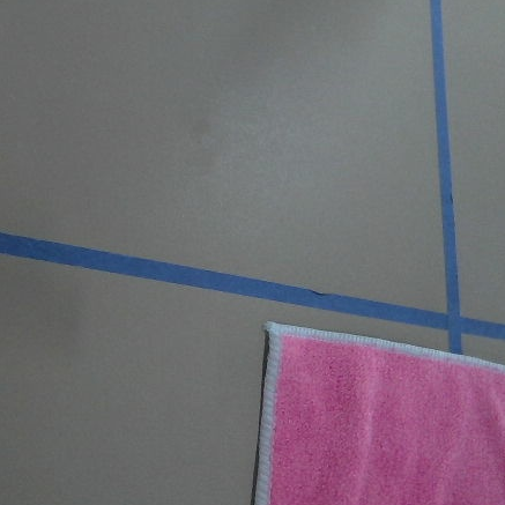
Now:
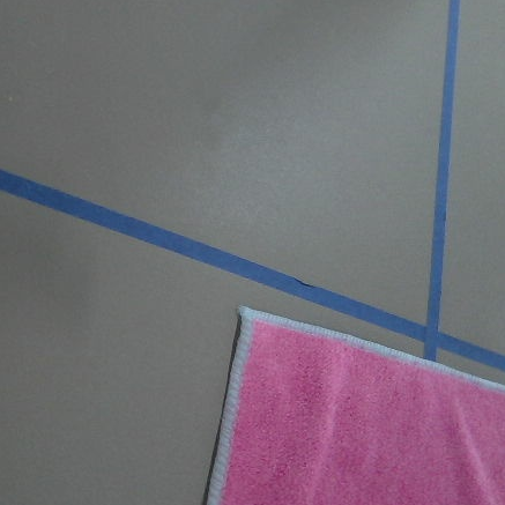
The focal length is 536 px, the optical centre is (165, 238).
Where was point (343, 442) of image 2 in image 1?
[381, 447]
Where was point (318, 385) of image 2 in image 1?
[348, 394]
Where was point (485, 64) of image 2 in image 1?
[472, 33]
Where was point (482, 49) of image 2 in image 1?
[467, 18]
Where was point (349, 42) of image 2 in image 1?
[330, 36]
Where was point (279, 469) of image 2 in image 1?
[320, 486]
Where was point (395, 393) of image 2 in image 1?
[427, 388]
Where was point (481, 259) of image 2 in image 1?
[495, 236]
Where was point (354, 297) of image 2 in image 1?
[371, 298]
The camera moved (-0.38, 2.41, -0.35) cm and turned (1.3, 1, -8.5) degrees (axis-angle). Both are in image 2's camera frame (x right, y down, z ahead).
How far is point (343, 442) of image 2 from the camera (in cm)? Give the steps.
In image 1: (381, 447)
Lens distortion: small
Without the rotation = (381, 447) rotated by (-1.3, -1, 8.5) degrees = (338, 489)
Shift in y = 489 - 442 = 47 px
Pixels from centre = 489 - 238 = 251 px
Depth = (focal length * move down - pixels from centre * move ahead) / shift = (536 * 2.41 - 251 * (-0.35)) / 47 = (1291.76 - (-87.85)) / 47 = 1379.61 / 47 = 29.4 cm
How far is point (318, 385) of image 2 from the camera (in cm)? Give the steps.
In image 1: (348, 394)
Lens distortion: small
Without the rotation = (348, 394) rotated by (-1.3, -1, 8.5) degrees = (313, 431)
Shift in y = 431 - 385 = 46 px
Pixels from centre = 431 - 238 = 193 px
Depth = (focal length * move down - pixels from centre * move ahead) / shift = (536 * 2.41 - 193 * (-0.35)) / 46 = (1291.76 - (-67.55)) / 46 = 1359.31 / 46 = 29.6 cm
